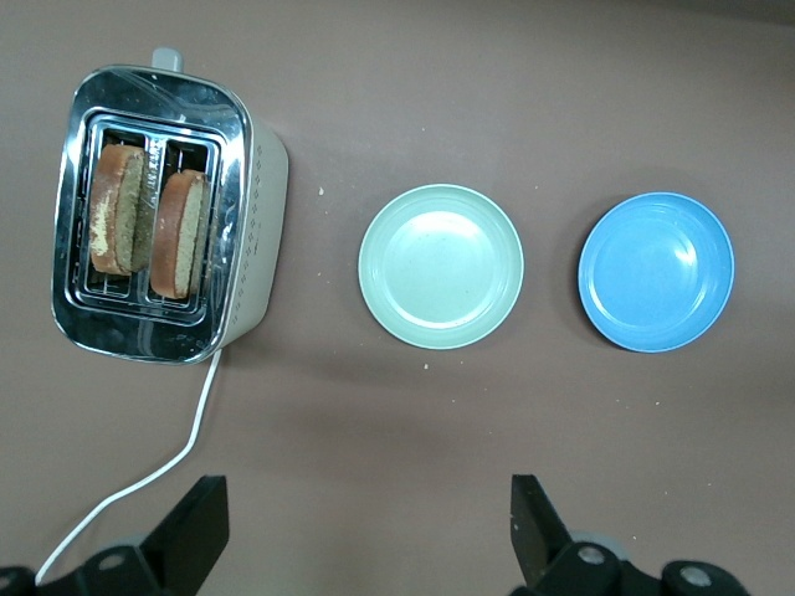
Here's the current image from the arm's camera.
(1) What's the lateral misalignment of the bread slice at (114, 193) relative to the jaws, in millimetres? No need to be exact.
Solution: 205 mm left, roughly.
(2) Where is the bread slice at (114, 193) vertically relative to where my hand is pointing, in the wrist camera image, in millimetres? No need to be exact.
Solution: That's 127 mm up, gripper frame.
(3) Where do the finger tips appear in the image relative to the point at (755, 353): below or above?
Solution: The finger tips appear below the point at (755, 353) in the image.
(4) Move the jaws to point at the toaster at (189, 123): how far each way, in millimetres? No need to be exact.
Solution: 166 mm left and 190 mm up should do it.
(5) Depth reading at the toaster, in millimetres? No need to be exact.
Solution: I'd say 396 mm.
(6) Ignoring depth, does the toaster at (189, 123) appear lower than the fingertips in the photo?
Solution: No.
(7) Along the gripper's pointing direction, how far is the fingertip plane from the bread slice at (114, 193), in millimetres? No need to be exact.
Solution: I'd say 206 mm.
